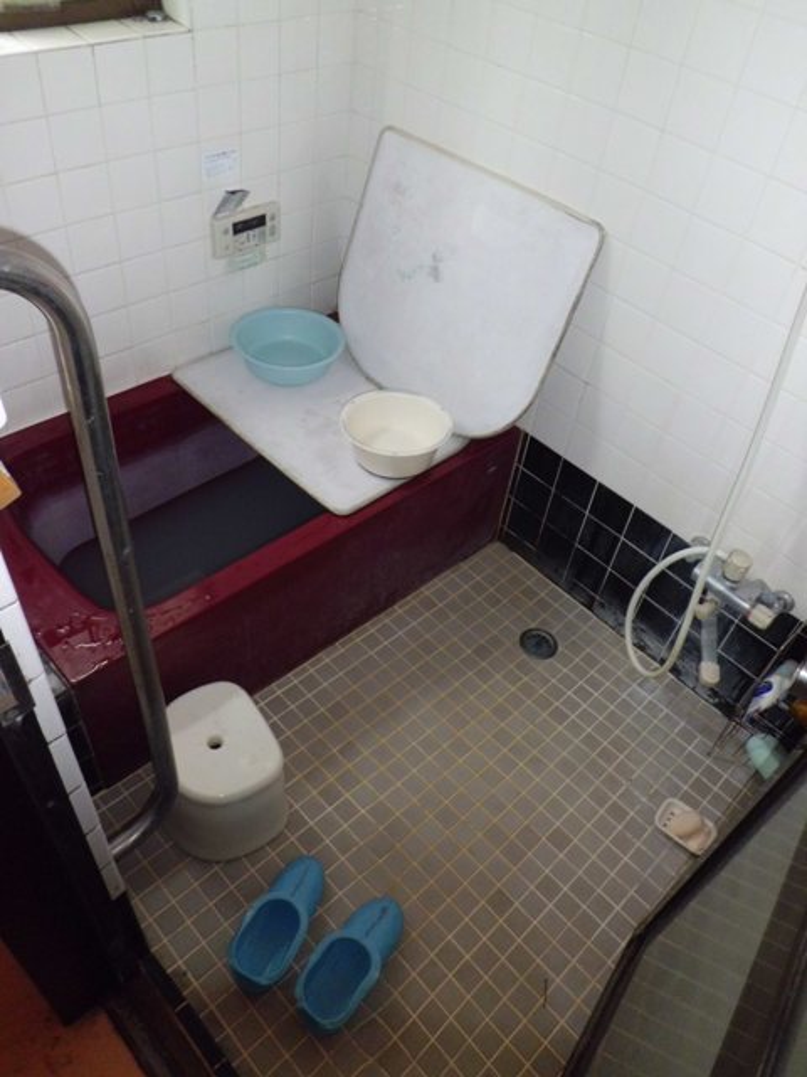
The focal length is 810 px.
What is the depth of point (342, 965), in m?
1.453
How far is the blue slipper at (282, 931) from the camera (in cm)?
153.0
